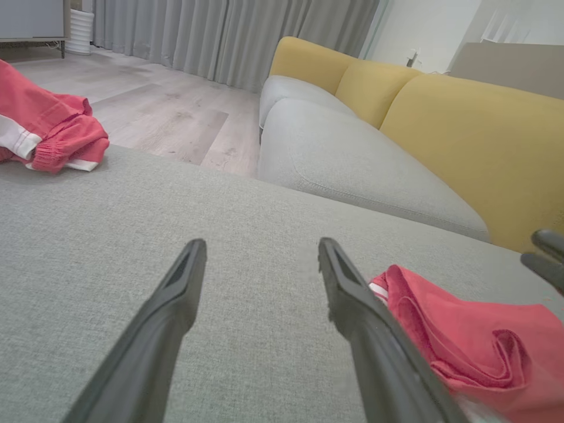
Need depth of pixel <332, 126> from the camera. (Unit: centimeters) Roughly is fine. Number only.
108
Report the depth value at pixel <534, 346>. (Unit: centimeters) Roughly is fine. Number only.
23
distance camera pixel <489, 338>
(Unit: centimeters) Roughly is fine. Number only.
23
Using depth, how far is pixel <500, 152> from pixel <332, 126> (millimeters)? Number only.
511
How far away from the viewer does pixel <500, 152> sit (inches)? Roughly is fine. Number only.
33
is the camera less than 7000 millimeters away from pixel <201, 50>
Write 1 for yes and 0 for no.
1
